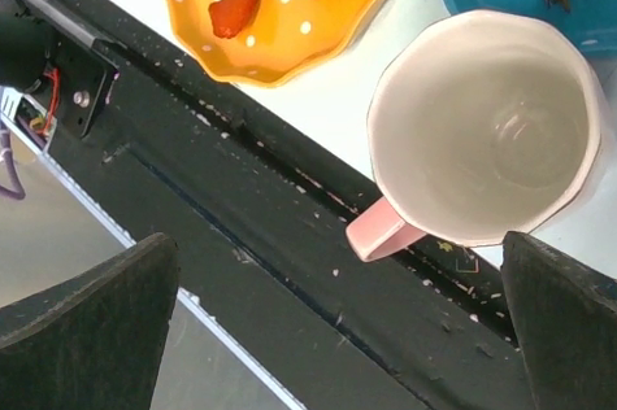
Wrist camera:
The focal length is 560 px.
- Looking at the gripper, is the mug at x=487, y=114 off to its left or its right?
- Right
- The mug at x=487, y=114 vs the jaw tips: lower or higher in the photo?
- Higher
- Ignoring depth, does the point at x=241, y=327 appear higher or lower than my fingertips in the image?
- Lower
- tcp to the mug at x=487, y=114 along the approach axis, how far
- Roughly 120 millimetres
